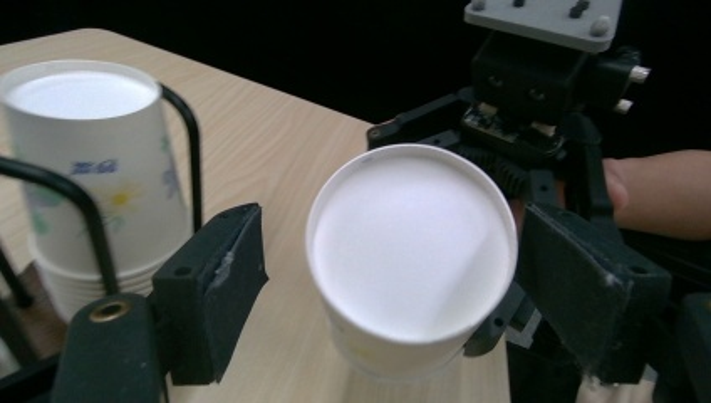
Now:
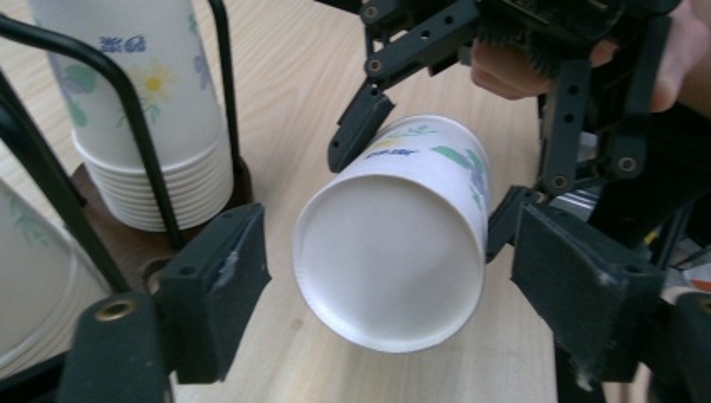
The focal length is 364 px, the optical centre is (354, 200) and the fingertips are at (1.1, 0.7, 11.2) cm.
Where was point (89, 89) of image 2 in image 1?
[54, 204]
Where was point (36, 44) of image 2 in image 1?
[9, 174]
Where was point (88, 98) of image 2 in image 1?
[51, 211]
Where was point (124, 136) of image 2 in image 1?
[83, 246]
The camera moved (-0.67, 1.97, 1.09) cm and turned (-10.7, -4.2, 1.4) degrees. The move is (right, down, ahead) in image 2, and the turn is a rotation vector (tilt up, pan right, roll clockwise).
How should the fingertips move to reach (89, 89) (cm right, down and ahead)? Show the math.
In image 1: (54, 204)
Lens distortion: small
Without the rotation = (54, 204) rotated by (10.7, 4.2, -1.4) degrees = (92, 144)
Parallax in y = 144 - 89 = 55 px
Pixels from centre = 144 - 200 = -56 px
Depth = (focal length × move down - pixels from centre × move ahead) / parallax = (364 × 1.97 - (-56) × 1.09) / 55 = (717.08 - (-61.04)) / 55 = 778.12 / 55 = 14.1 cm
Right of the camera = (x - centre x) × depth / focal length = (89 - 354) × 14.1 / 364 = -10.3 cm
Down from the camera = (y - centre y) × depth / focal length = (89 - 200) × 14.1 / 364 = -4.3 cm
Offset = (right, down, depth) - fingertips = (-10.3, -4.3, 14.1) - (1.1, 0.7, 11.2) = (-11.4, -5.0, 2.9) cm
Between the fingers? no
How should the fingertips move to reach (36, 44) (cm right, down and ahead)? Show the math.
In image 1: (9, 174)
Lens distortion: small
Without the rotation = (9, 174) rotated by (10.7, 4.2, -1.4) degrees = (47, 116)
Parallax in y = 116 - 44 = 72 px
Pixels from centre = 116 - 200 = -84 px
Depth = (focal length × move down - pixels from centre × move ahead) / parallax = (364 × 1.97 - (-84) × 1.09) / 72 = (717.08 - (-91.56)) / 72 = 808.64 / 72 = 11.2 cm
Right of the camera = (x - centre x) × depth / focal length = (36 - 354) × 11.2 / 364 = -9.8 cm
Down from the camera = (y - centre y) × depth / focal length = (44 - 200) × 11.2 / 364 = -4.8 cm
Offset = (right, down, depth) - fingertips = (-9.8, -4.8, 11.2) - (1.1, 0.7, 11.2) = (-10.9, -5.5, 0.0) cm
Between the fingers? no
